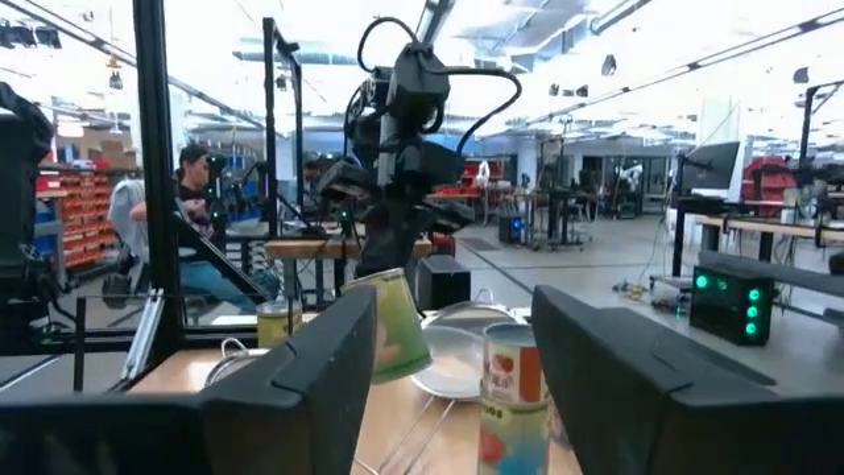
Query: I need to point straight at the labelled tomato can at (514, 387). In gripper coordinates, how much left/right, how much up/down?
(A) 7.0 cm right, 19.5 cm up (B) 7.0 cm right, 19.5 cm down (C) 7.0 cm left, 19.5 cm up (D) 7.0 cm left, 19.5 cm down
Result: B
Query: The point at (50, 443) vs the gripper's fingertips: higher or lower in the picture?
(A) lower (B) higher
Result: A
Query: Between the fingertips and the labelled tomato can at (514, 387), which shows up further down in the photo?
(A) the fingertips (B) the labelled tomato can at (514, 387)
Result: B
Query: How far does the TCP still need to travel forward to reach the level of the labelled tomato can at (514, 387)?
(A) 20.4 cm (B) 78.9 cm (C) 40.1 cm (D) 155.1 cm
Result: A
